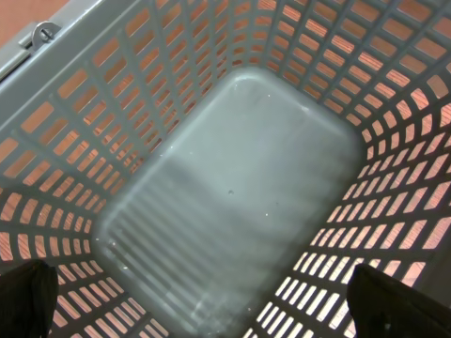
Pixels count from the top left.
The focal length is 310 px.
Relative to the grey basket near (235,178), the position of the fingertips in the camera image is lower.
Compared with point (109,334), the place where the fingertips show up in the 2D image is higher.
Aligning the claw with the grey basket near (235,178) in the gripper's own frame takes 4 cm right and 10 cm down.
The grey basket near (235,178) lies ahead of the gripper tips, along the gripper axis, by 25 cm.
